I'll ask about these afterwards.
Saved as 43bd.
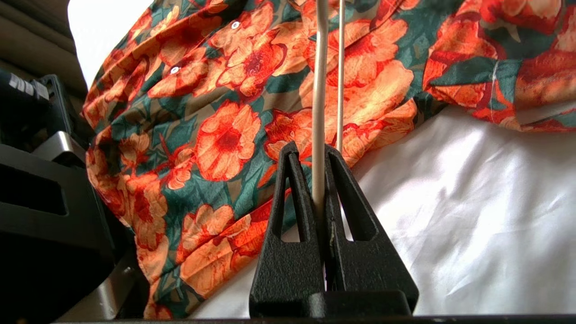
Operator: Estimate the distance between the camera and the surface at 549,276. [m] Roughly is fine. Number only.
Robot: 0.18
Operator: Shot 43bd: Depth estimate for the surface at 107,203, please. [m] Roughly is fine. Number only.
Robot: 0.43
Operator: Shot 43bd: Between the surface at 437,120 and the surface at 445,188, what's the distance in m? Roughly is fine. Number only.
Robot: 0.06
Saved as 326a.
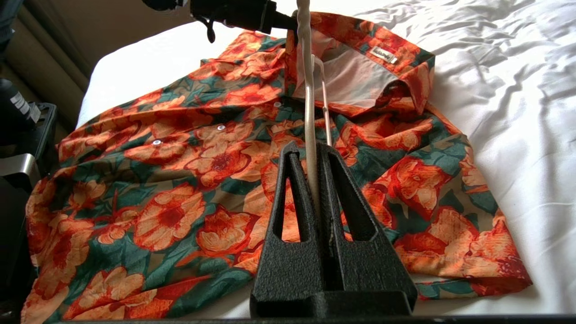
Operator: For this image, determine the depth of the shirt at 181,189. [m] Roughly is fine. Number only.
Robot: 0.40
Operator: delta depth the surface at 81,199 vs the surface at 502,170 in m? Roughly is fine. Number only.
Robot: 0.10
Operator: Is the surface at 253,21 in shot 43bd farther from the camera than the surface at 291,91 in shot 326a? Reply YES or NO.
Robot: NO
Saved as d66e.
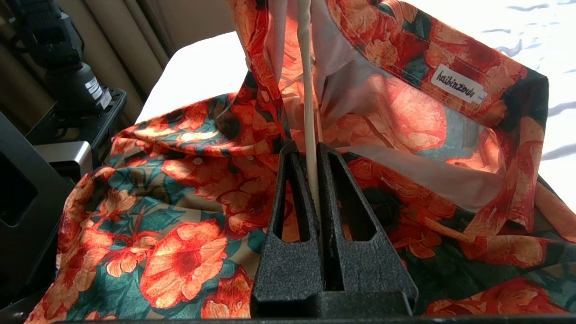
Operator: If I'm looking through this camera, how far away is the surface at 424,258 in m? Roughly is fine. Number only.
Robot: 0.25
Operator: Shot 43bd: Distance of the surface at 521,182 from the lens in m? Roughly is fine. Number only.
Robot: 0.20
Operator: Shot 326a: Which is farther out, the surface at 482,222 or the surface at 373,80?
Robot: surface at 373,80
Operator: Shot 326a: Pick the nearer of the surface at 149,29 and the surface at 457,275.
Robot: surface at 457,275
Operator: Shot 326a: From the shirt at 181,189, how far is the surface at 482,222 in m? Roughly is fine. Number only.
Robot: 0.36
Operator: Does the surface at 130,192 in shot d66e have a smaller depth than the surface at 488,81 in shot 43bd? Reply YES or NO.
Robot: NO
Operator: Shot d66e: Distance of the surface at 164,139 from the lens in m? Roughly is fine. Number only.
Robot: 0.47
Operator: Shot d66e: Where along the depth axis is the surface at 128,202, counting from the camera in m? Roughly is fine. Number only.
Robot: 0.39
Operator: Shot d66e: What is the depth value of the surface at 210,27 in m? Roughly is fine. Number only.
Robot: 1.41
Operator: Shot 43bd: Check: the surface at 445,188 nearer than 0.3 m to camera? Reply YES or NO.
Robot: YES
